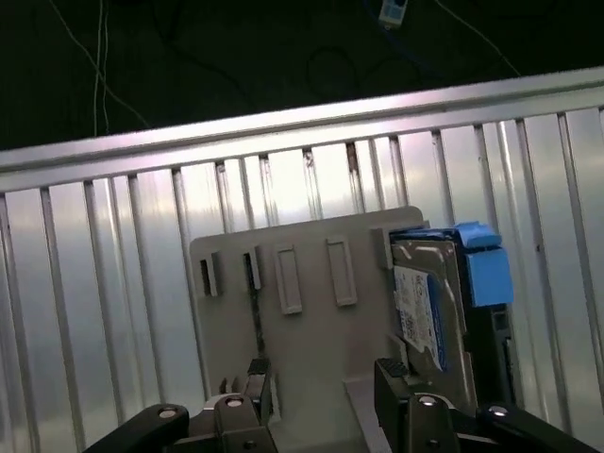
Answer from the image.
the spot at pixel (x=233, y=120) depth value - 33.8cm
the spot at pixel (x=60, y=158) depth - 33.5cm
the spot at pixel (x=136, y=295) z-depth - 33.3cm
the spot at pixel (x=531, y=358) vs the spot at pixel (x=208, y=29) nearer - the spot at pixel (x=531, y=358)
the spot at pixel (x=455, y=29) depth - 117.2cm
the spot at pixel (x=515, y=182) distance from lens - 34.2cm
